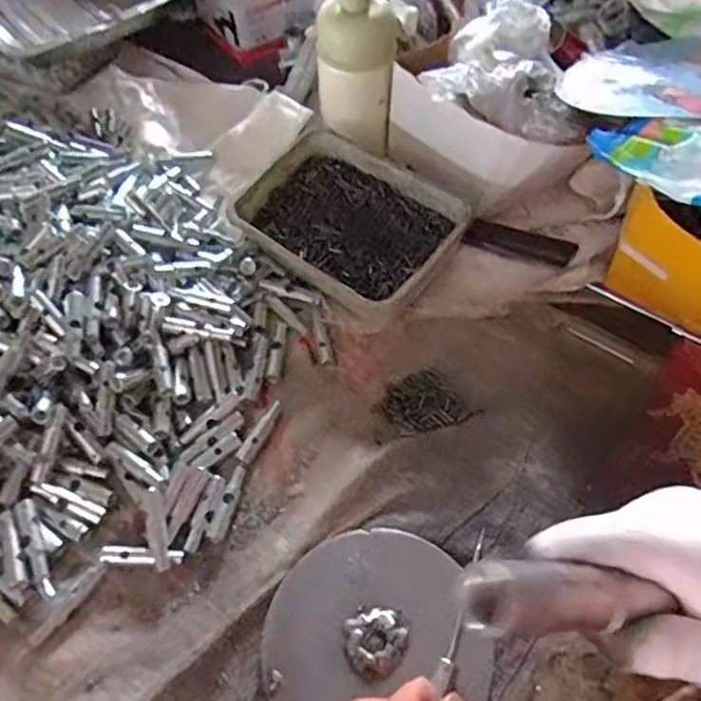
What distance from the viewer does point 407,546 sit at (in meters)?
0.387

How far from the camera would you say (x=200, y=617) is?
0.379 meters

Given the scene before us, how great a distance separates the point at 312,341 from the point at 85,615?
0.236m

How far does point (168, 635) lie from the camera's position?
374 millimetres

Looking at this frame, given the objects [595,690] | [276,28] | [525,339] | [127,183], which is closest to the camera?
[595,690]

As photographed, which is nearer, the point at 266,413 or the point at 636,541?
the point at 636,541

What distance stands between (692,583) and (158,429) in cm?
32.8

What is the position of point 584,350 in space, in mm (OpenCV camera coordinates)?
(176, 0, 476)

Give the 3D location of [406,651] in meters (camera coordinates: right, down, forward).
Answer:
(0.031, 0.167, 0.353)

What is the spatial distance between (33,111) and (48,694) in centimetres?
55.9

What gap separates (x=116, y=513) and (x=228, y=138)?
0.358 meters

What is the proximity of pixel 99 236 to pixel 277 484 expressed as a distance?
0.765ft

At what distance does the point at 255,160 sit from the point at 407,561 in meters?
0.384

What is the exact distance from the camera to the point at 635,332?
0.484 metres

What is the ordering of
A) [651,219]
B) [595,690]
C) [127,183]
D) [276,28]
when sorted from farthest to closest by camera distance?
1. [276,28]
2. [127,183]
3. [651,219]
4. [595,690]

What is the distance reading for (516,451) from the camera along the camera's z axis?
43.0cm

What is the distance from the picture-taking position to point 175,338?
0.462 m

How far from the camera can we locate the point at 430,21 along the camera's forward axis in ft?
1.839

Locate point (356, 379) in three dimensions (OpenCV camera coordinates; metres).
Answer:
(0.005, 0.022, 0.471)

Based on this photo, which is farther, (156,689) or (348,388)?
(348,388)

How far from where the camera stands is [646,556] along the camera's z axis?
260 mm

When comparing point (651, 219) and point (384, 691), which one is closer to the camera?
point (384, 691)

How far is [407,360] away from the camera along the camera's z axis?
1.563 ft
